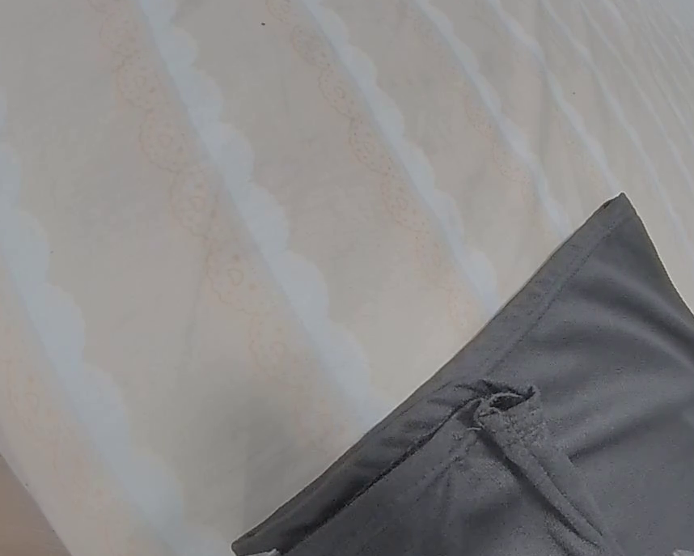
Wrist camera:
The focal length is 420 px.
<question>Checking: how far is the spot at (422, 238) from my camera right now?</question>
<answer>18.3 cm</answer>
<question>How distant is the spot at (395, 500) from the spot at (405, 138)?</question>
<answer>15.8 cm</answer>
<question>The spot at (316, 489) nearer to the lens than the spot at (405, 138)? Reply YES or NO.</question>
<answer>YES</answer>
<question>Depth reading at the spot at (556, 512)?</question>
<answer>14.9 cm</answer>
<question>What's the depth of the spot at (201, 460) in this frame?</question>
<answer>12.7 cm</answer>
